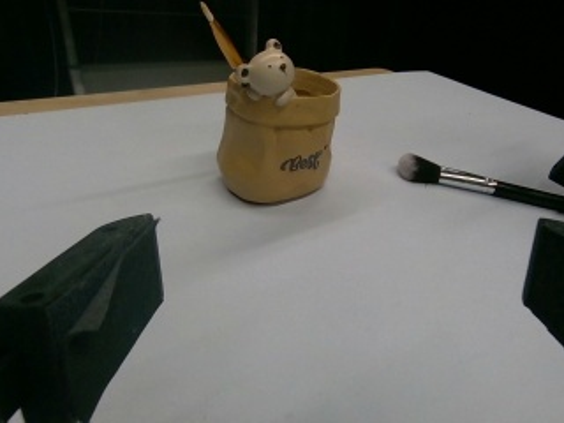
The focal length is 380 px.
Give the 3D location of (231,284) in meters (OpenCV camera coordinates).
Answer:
(-0.027, 0.039, 0.207)

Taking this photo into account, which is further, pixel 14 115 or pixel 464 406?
pixel 14 115

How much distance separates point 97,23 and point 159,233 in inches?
61.70

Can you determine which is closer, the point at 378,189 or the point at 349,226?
the point at 349,226

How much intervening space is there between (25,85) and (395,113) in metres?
1.568

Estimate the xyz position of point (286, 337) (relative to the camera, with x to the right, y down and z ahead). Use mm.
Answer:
(2, 60, 181)

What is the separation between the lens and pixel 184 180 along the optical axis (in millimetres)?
291

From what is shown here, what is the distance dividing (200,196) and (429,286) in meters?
0.163

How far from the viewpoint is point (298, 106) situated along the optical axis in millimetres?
237

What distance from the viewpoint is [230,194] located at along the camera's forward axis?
0.922 feet

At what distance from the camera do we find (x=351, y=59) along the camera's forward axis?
1.485 metres

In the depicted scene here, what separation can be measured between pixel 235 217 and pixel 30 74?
5.370 feet

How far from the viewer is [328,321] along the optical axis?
0.190m

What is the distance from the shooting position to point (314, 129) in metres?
0.251

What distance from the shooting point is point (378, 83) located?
1.869 ft

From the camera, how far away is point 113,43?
5.058 ft

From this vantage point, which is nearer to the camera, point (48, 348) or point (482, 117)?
point (48, 348)

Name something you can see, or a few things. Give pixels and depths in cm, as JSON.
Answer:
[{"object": "short silver ferrule", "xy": [469, 180], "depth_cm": 30.8}, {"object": "thin stick", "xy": [221, 32], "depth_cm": 20.3}, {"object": "tan ceramic pot", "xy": [279, 140], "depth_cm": 24.4}]
